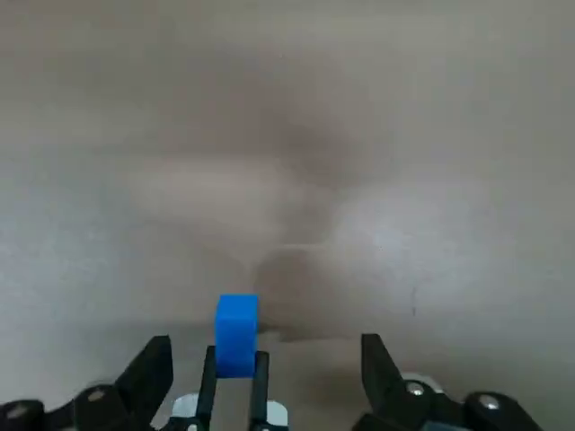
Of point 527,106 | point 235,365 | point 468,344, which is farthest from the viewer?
point 468,344

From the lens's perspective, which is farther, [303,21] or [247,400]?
[247,400]

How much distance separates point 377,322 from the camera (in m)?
0.209

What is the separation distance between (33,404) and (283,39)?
0.531 feet

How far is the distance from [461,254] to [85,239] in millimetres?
210

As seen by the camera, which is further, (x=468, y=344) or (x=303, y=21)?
(x=468, y=344)

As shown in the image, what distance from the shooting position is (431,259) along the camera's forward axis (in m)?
0.194

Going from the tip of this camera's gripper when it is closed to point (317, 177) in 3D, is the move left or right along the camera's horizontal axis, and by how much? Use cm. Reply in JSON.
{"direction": "right", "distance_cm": 2.3}

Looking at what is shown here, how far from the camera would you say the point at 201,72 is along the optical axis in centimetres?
16.4

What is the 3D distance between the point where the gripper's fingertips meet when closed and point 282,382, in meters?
0.087

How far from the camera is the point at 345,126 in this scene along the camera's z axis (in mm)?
171

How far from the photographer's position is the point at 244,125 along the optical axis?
172mm

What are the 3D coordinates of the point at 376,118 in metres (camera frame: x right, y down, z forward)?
(0.043, -0.048, 0.169)

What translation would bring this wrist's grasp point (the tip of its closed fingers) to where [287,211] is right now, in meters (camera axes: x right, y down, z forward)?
(0.008, -0.058, 0.031)

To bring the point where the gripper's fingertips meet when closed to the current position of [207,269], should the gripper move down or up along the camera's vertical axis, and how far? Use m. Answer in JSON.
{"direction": "up", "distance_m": 0.024}

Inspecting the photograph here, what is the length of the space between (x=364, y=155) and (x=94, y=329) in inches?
7.53

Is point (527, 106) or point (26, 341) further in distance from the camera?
point (26, 341)

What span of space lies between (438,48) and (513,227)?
0.336 feet

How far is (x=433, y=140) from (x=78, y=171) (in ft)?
0.599

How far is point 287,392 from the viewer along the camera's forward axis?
227 mm

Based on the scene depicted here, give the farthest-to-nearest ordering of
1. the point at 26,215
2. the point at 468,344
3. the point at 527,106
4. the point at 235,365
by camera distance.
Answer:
the point at 468,344, the point at 26,215, the point at 527,106, the point at 235,365

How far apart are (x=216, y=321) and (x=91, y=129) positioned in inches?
4.58

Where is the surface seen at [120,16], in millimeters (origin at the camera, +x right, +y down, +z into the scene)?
(-76, -91, 156)

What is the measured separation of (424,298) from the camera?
202 millimetres

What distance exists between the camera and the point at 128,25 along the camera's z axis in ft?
0.516

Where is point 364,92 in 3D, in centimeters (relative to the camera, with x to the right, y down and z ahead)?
(3.6, -6.0, 16.5)

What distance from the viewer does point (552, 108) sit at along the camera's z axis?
166 millimetres
